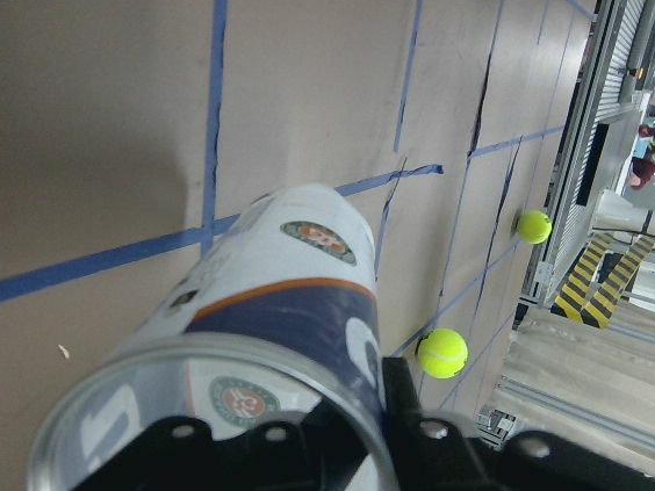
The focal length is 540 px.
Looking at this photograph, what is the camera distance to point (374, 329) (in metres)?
0.16

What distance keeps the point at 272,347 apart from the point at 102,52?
168 mm

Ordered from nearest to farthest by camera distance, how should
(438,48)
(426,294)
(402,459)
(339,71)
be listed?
(402,459) < (339,71) < (438,48) < (426,294)

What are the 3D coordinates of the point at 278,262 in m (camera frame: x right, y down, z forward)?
(-0.014, 0.005, 0.157)

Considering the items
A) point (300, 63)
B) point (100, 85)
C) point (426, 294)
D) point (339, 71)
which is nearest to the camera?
point (100, 85)

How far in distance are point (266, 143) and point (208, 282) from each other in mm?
205

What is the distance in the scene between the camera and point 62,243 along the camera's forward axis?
23.8 centimetres

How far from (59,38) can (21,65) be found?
0.02 m

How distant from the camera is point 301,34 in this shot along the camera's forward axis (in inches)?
13.24

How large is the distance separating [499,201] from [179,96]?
0.75m

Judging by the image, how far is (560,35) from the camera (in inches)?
37.02

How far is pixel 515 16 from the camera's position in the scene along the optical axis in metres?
0.69

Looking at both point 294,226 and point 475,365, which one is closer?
point 294,226

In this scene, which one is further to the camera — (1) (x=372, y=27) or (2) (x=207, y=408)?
(1) (x=372, y=27)

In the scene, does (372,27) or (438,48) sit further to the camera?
(438,48)

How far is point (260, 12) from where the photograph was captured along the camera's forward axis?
0.30 metres

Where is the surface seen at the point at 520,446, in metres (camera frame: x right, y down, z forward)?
(0.037, 0.039, 0.103)

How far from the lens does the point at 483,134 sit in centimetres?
72.6

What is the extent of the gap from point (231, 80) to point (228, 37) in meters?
0.02

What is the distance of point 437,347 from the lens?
2.350 ft

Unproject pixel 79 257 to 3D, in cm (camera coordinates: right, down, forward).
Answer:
(-11.2, 0.5, 24.8)

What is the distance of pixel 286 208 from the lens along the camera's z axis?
0.677ft

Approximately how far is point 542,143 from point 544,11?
334 millimetres
